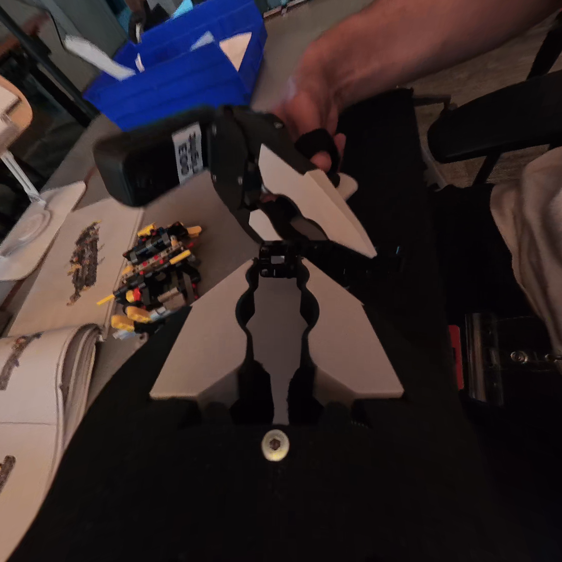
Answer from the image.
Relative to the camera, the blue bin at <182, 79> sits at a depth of 14.6 inches.
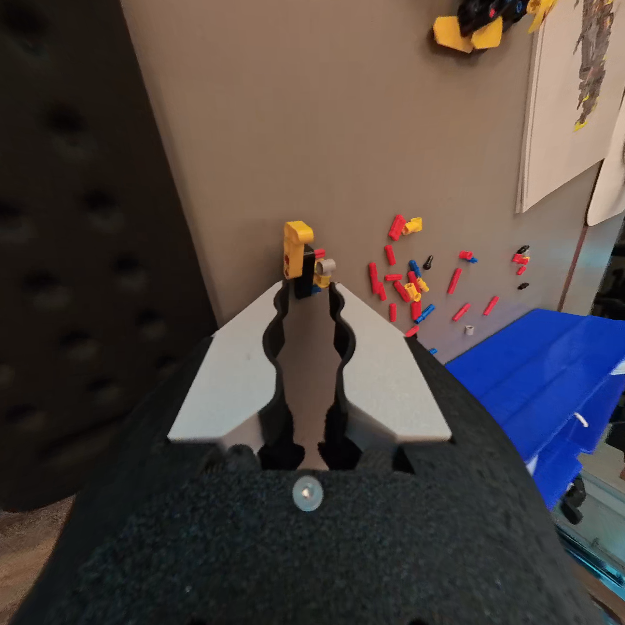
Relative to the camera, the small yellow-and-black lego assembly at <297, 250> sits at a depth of 5.1 inches.
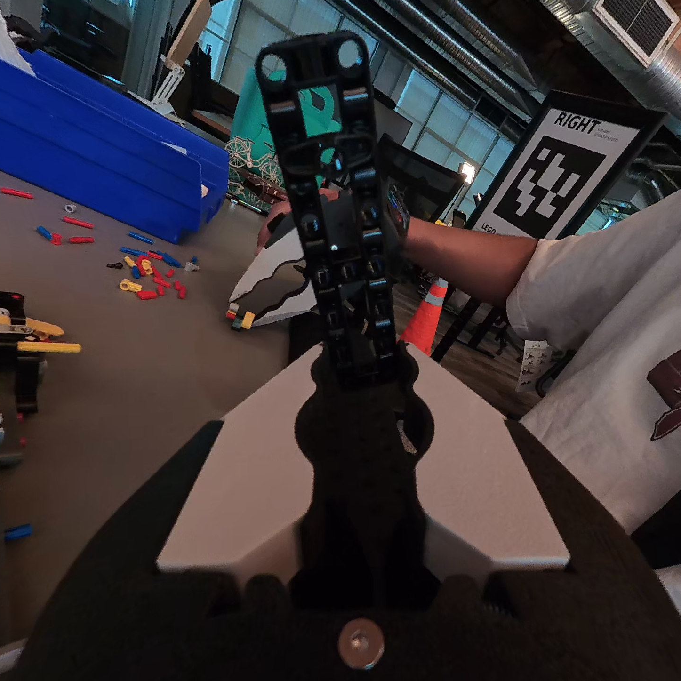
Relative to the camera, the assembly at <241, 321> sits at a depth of 14.8 inches.
